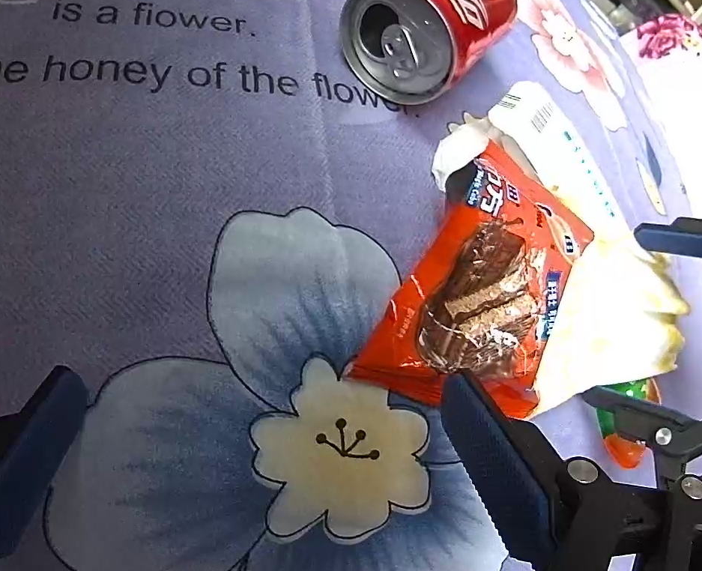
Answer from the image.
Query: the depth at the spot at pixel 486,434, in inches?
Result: ~3.9 inches
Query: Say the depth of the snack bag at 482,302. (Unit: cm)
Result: ~14.1 centimetres
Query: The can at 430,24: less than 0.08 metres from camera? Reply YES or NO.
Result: NO
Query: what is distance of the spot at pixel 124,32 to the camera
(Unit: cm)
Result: ~14.4 centimetres
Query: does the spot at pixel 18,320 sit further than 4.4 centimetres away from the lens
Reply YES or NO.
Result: YES
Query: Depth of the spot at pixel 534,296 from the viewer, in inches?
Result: ~5.6 inches
